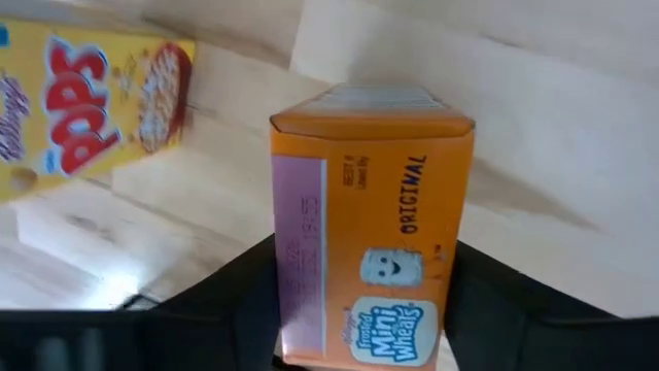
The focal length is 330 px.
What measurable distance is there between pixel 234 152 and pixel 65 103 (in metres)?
0.096

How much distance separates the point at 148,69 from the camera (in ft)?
0.566

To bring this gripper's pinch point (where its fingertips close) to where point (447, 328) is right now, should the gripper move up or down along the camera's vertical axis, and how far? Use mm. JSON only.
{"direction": "down", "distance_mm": 18}

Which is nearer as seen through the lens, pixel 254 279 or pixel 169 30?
pixel 254 279

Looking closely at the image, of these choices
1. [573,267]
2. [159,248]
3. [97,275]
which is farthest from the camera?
[97,275]

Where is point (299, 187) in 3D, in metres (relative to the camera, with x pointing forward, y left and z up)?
(0.071, 0.007, 0.000)

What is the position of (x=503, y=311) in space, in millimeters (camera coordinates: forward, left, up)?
(66, -34, -24)

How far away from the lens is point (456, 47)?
16.7 centimetres

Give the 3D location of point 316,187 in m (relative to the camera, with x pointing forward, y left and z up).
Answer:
(0.070, 0.003, 0.000)

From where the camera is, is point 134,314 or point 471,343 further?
point 471,343

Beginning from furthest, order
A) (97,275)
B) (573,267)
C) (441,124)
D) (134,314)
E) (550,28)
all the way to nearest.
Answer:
(97,275) > (573,267) > (550,28) > (441,124) > (134,314)

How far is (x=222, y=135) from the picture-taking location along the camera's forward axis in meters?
0.219

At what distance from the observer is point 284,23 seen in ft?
0.605

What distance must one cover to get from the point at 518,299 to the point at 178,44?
20.4 cm

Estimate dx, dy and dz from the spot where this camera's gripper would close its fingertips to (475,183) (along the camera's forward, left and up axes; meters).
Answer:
(0.077, -0.070, 0.022)

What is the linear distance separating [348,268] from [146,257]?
257 millimetres

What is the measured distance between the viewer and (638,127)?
0.516 ft

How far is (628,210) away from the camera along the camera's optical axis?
17.0 centimetres

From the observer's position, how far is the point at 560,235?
18.3 centimetres

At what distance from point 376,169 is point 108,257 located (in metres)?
0.307

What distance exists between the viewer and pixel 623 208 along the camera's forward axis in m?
0.171

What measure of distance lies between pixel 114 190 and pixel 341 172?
0.259 metres

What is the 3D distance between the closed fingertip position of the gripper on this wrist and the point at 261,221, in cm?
13.8

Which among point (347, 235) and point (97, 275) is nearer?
point (347, 235)

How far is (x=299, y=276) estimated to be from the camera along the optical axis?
0.079 metres

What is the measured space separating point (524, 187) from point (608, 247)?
0.184 ft

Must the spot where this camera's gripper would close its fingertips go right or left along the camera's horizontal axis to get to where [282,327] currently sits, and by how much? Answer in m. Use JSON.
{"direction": "left", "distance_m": 0.023}
